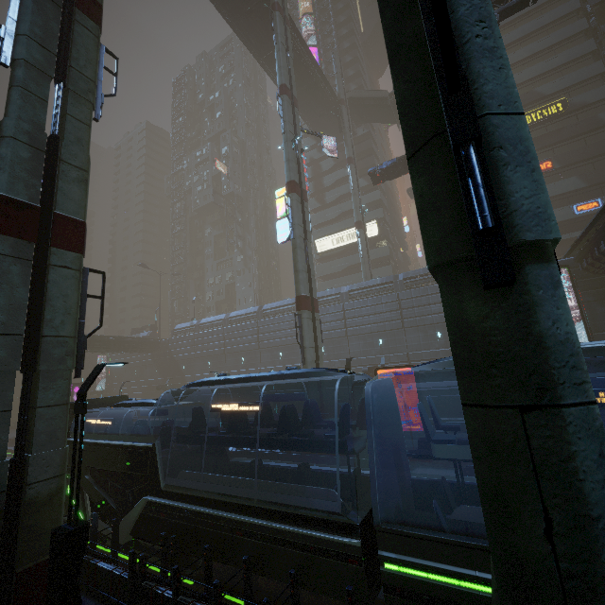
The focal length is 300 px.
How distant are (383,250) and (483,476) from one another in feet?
145

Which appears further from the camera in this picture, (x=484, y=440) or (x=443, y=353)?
(x=443, y=353)

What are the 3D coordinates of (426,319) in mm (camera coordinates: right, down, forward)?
(11725, 1649, 28531)

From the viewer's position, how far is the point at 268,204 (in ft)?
230

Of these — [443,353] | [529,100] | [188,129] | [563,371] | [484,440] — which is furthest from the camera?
[188,129]

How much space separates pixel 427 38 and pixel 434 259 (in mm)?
1481

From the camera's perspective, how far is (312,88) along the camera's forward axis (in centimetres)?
3991

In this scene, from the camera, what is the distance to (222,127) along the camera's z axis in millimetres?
68938

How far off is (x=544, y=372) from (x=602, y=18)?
60094mm

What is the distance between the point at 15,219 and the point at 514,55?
52199mm

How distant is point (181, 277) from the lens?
238 feet

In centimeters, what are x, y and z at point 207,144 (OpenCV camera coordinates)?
(-2149, -3582, 6844)

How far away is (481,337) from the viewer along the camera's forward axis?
1.86 meters

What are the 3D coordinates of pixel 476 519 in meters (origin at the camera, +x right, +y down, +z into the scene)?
(2.98, 3.71, 5.17)

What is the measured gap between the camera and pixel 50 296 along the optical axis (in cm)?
838

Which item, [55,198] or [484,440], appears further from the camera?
[55,198]

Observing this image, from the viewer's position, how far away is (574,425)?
1600 millimetres

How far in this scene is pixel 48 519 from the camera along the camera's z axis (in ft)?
24.5

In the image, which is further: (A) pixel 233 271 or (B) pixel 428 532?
(A) pixel 233 271

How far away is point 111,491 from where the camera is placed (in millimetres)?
10281

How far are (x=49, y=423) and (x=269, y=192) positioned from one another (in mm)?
70208

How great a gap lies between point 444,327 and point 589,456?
28.8 m

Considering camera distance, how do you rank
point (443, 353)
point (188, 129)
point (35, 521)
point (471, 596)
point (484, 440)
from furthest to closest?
point (188, 129) > point (443, 353) > point (35, 521) > point (471, 596) > point (484, 440)
